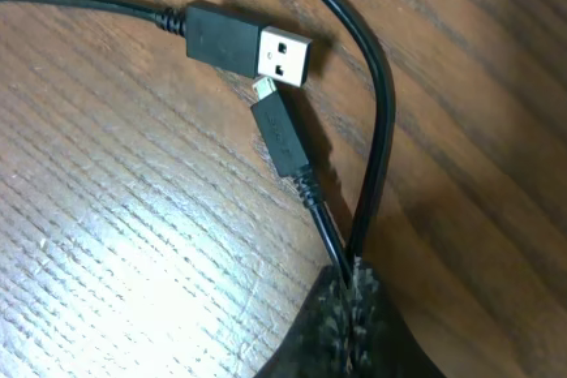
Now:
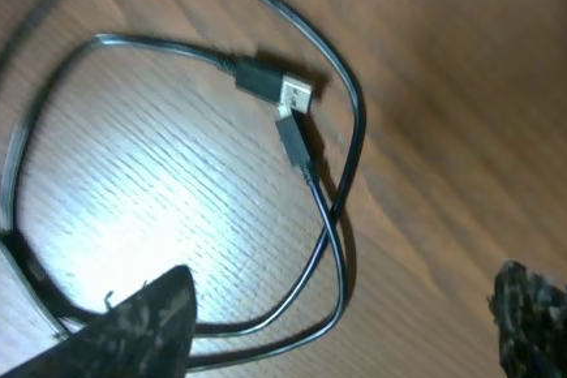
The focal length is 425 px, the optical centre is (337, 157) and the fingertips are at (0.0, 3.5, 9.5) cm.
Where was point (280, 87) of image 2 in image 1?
[257, 48]
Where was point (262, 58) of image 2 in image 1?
[229, 8]
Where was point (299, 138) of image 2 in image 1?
[289, 130]
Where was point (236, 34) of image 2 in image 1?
out of view
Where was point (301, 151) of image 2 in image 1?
[294, 151]
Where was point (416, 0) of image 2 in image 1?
out of view
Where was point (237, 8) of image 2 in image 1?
out of view
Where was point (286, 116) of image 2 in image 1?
[267, 96]
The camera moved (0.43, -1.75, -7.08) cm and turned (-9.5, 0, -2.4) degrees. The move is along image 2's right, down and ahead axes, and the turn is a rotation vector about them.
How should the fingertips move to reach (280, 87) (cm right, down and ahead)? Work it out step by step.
Same point in image 1: (257, 48)
Lens distortion: small
Without the rotation = (257, 48) rotated by (9.5, 0, 2.4) degrees = (259, -35)
Shift in y = -35 - 87 = -122 px
Pixels from centre = -35 - 157 = -192 px
Depth = (focal length * move down - pixels from centre * move ahead) / shift = (425 * (-1.75) - (-192) * (-7.08)) / (-122) = (-743.75 - 1359.36) / (-122) = -2103.11 / (-122) = 17.2 cm
Right of the camera = (x - centre x) * depth / focal length = (280 - 337) * 17.2 / 425 = -2.3 cm
Down from the camera = (y - centre y) * depth / focal length = (87 - 157) * 17.2 / 425 = -2.8 cm
Offset = (right, down, depth) - fingertips = (-2.3, -2.8, 17.2) - (0.0, 3.5, 9.5) = (-2.3, -6.3, 7.7) cm
Would closing now pinch that exact spot? no
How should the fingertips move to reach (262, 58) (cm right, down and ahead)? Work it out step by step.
Same point in image 1: (229, 8)
Lens distortion: small
Without the rotation = (229, 8) rotated by (9.5, 0, 2.4) degrees = (229, -82)
Shift in y = -82 - 58 = -140 px
Pixels from centre = -82 - 157 = -239 px
Depth = (focal length * move down - pixels from centre * move ahead) / shift = (425 * (-1.75) - (-239) * (-7.08)) / (-140) = (-743.75 - 1692.12) / (-140) = -2435.87 / (-140) = 17.4 cm
Right of the camera = (x - centre x) * depth / focal length = (262 - 337) * 17.4 / 425 = -3.1 cm
Down from the camera = (y - centre y) * depth / focal length = (58 - 157) * 17.4 / 425 = -4.1 cm
Offset = (right, down, depth) - fingertips = (-3.1, -4.1, 17.4) - (0.0, 3.5, 9.5) = (-3.1, -7.6, 7.9) cm
Would closing now pinch that exact spot? no
